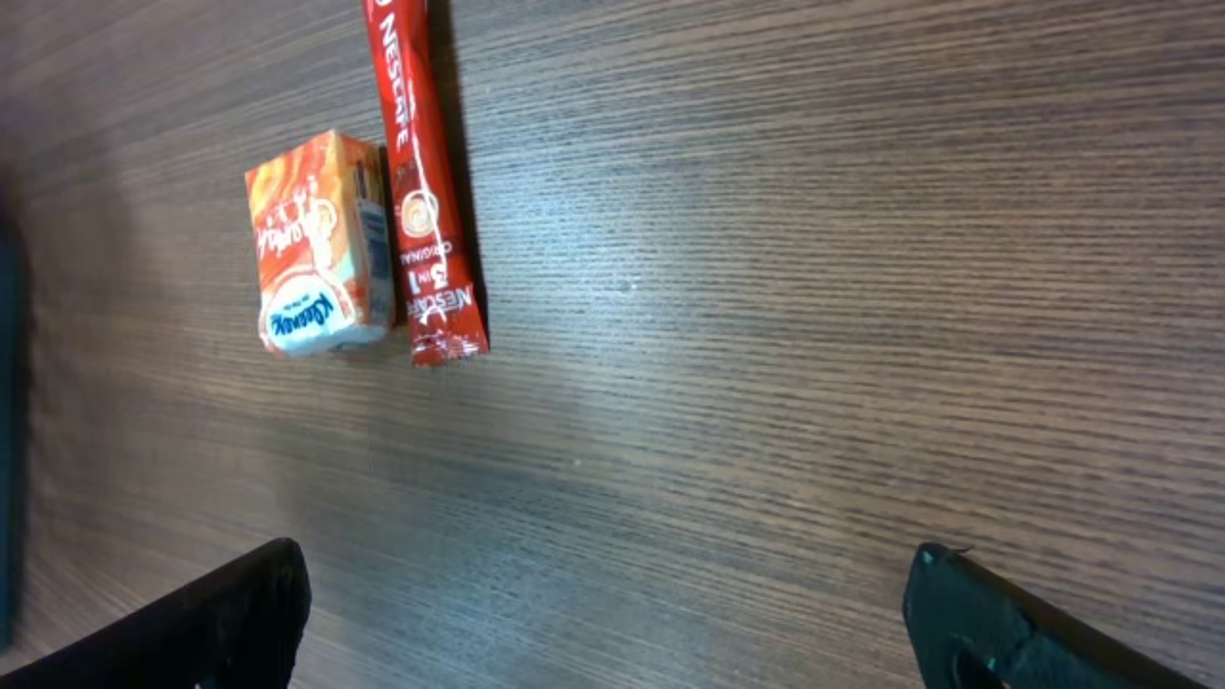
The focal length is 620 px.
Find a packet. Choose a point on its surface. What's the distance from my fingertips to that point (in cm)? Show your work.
Where the fingertips would meet: at (605, 571), depth ~ 9.5 cm
Packet: at (316, 188), depth ~ 21.8 cm
Ahead = object depth - fingertip depth = 21.8 - 9.5 = 12.3 cm
Right of the fingertips ~ -10.2 cm
Down from the fingertips ~ -9.0 cm
Straight-line distance = sqrt(ahead**2 + right**2 + down**2) = sqrt(12.3**2 + (-10.2)**2 + (-9.0)**2) = 18.3 cm
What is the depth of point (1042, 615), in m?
0.07
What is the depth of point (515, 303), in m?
0.21
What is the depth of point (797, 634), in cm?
17.2
